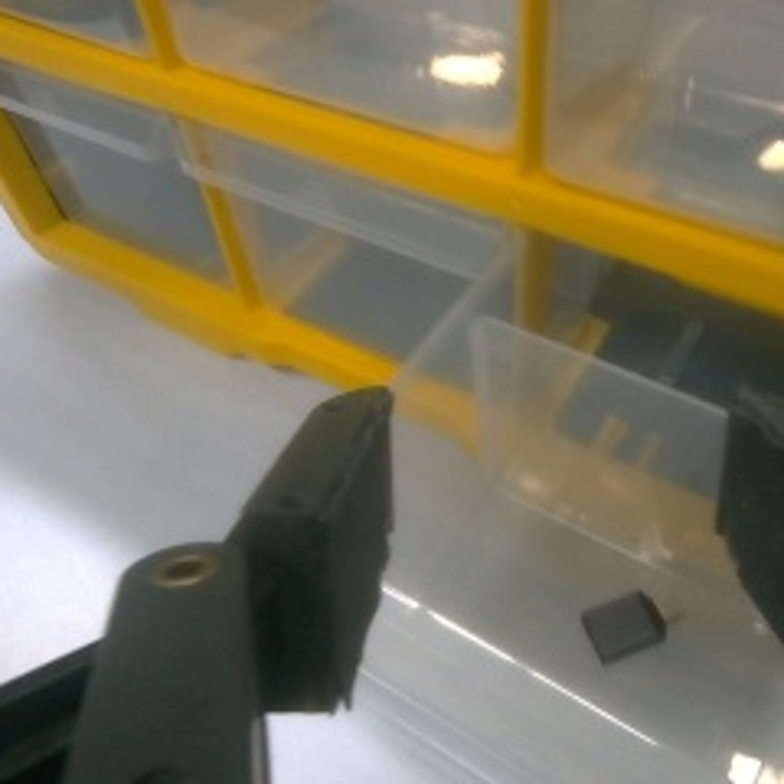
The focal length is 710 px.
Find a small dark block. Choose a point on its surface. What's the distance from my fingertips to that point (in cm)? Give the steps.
Where the fingertips would meet: pixel (548, 433), depth ≈ 11.2 cm
Small dark block: pixel (625, 625), depth ≈ 19.0 cm
Forward = object depth − fingertip depth = 19.0 − 11.2 = 7.8 cm
Right of the fingertips ≈ 2.7 cm
Down from the fingertips ≈ 5.6 cm
Total distance = √(forward² + right² + down²) = √(7.8² + 2.7² + 5.6²) = 10.0 cm
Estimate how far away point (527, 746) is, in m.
0.198
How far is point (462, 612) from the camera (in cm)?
22.4
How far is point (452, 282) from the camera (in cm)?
21.9
